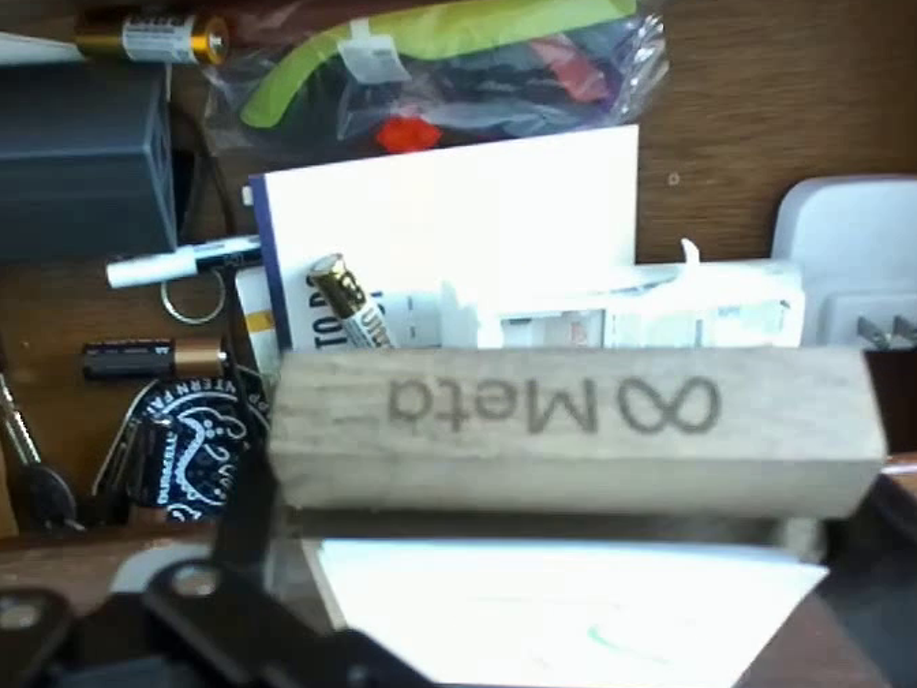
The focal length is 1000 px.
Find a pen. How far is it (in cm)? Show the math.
Position in the image: (221, 253)
Edges: (106, 277), (259, 247)
Size in the image = sqrt((259 - 106)^2 + (277 - 247)^2) = 156 px
Real size ≈ 5.2 cm
Distance from the camera = focal length * real size / size in the image = 1000 * 5.2 / 156 = 33.3 cm
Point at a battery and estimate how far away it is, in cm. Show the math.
Position in the image: (149, 38)
Edges: (74, 37), (228, 40)
Size in the image = sqrt((228 - 74)^2 + (40 - 37)^2) = 154 px
Real size ≈ 5.0 cm
Distance from the camera = focal length * real size / size in the image = 1000 * 5.0 / 154 = 32.5 cm
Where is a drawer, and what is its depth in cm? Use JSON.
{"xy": [798, 100], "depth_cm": 33.9}
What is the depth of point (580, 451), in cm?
12.9
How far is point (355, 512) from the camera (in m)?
0.14
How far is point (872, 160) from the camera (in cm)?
34.6
